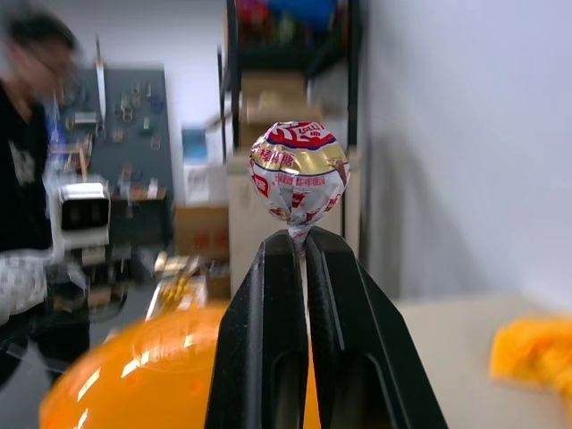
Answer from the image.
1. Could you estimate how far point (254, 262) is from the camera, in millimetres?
Its depth is about 82 millimetres.
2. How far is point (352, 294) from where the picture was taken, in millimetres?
It's about 67 millimetres away.
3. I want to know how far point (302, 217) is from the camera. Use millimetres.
Around 95 millimetres.
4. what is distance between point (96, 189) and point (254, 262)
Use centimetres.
About 28.4 centimetres.
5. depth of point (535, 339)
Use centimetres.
Its depth is about 50.0 centimetres.
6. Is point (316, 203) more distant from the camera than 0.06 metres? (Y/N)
Y
